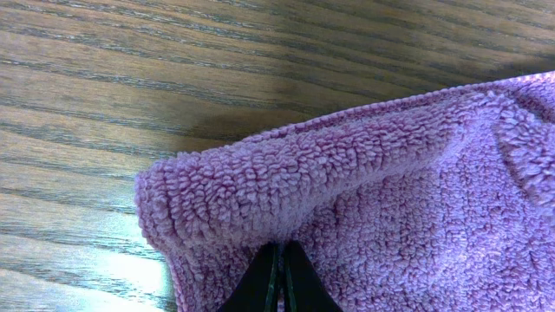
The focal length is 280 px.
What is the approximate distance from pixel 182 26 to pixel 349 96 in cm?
6.0

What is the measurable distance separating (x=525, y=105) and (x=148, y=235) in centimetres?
13.6

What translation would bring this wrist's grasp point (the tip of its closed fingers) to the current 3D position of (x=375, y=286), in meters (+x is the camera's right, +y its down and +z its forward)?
(0.034, 0.011, 0.001)

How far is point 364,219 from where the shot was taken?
9.4 centimetres

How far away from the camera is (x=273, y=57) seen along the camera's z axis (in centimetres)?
9.4

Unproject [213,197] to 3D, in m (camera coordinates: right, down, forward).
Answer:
(-0.018, 0.011, 0.079)

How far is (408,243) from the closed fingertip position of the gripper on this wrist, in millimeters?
45

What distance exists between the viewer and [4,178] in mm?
87

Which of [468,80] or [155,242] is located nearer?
[155,242]

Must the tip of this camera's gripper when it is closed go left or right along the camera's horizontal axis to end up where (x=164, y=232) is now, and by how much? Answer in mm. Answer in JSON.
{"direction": "left", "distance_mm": 31}

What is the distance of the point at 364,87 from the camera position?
9.8 centimetres

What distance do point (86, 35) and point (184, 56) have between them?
0.099 feet

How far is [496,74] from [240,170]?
101 mm

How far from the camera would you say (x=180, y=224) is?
77 millimetres

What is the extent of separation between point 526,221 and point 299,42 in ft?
0.34

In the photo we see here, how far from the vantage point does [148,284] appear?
95mm

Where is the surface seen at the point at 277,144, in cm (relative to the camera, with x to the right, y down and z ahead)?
(-0.1, -0.4, 8.8)

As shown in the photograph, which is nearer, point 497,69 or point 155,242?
point 155,242

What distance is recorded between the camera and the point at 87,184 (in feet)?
0.30

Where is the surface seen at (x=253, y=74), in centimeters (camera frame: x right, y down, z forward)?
(-0.9, -2.7, 9.4)

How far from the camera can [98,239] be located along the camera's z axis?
0.302 feet

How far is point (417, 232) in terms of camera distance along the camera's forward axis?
0.317ft
